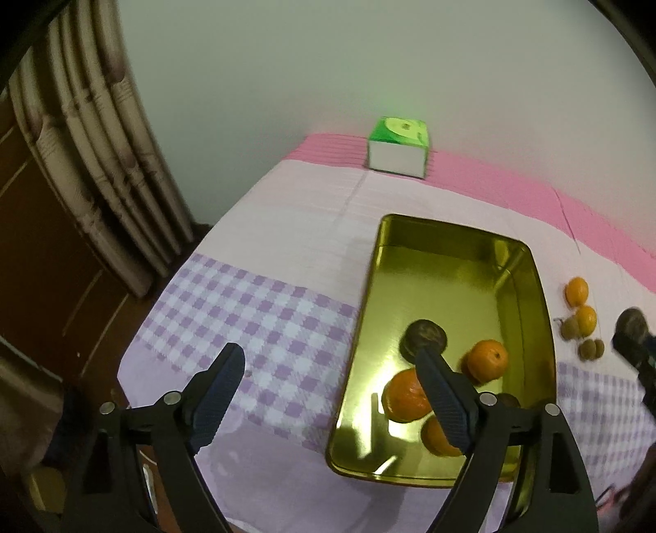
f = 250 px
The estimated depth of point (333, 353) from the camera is 21.4 centimetres.
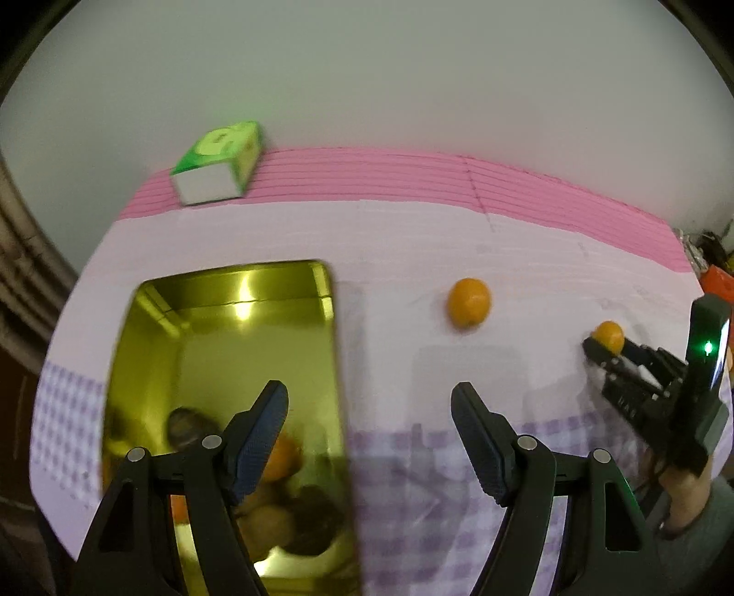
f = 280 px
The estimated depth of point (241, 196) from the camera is 31.7 centimetres.
